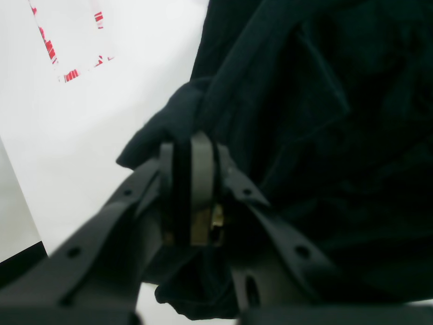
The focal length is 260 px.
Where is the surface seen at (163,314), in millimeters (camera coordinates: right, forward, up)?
(-63, 292, -179)

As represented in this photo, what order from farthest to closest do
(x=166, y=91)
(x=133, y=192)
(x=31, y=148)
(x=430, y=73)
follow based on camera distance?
(x=31, y=148)
(x=166, y=91)
(x=430, y=73)
(x=133, y=192)

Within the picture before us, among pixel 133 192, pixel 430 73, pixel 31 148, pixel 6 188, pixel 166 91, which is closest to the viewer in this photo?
pixel 133 192

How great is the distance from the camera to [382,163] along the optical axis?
0.167m

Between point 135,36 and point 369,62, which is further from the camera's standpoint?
point 135,36

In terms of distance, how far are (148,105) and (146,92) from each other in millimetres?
12

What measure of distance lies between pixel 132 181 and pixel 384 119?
0.151 meters

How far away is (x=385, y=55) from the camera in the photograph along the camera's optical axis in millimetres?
157

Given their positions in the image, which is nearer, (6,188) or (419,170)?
(419,170)

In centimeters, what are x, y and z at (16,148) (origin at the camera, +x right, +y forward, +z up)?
(-28.7, 33.9, 2.0)

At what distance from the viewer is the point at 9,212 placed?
18.00 inches

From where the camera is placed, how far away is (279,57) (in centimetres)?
16.7

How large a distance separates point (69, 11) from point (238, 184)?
28.4cm

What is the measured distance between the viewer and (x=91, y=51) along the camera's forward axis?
0.255m

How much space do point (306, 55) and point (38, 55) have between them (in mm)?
299

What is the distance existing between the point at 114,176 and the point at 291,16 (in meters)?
0.224

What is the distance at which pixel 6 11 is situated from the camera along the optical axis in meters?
0.291

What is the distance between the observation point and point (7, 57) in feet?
1.008

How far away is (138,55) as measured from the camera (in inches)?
9.31

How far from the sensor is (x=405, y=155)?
0.164m

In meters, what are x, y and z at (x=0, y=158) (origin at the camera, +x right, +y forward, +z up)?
(-0.389, 0.421, 0.008)

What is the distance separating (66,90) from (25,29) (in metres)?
0.095

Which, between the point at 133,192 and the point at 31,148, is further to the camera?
the point at 31,148
